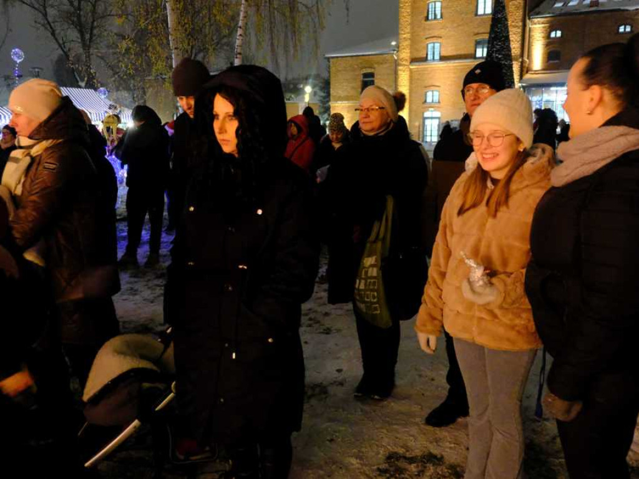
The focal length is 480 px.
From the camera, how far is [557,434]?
314 cm

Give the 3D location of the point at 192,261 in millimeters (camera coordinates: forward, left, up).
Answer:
(2141, 567, -99)

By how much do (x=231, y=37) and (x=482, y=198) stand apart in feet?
94.4

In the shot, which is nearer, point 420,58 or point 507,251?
point 507,251

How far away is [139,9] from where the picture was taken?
13.4 metres

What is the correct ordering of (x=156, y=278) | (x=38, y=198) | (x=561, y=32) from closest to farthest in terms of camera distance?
(x=38, y=198), (x=156, y=278), (x=561, y=32)

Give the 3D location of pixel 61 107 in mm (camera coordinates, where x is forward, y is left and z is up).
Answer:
(2900, 1562, 799)

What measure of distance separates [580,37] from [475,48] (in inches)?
289

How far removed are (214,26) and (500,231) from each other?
1673cm

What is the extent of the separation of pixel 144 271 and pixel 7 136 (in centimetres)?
347

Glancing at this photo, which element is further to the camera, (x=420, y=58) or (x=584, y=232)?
(x=420, y=58)

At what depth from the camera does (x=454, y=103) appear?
1395 inches

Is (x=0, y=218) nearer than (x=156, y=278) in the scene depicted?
Yes

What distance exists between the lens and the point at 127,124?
21.2 meters

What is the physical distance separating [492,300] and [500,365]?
13.0 inches

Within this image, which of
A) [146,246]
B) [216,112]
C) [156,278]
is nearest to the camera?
[216,112]

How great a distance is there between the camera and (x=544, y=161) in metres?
2.12

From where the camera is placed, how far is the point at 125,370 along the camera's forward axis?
7.89 ft

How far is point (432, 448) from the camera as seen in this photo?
302cm

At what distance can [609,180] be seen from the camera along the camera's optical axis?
5.46ft

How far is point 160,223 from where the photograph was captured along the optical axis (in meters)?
7.23

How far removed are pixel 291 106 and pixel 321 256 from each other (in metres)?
35.9

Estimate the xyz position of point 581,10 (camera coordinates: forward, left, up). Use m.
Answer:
(33.91, -18.57, 16.23)
